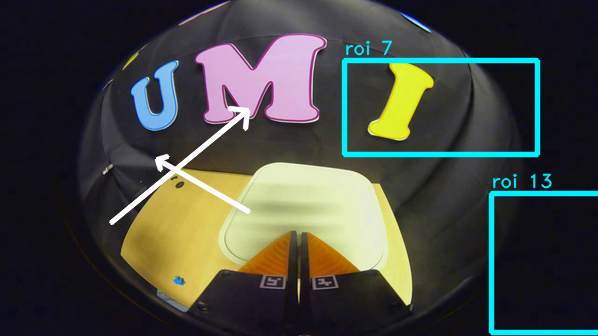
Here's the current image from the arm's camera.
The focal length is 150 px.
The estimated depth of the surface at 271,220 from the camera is 18 cm.
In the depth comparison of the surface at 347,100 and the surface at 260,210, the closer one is the surface at 260,210.
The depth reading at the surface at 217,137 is 45 cm.
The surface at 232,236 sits 15 cm from the camera.
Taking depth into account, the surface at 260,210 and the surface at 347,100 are 36 cm apart.
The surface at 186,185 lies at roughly 56 cm from the camera.
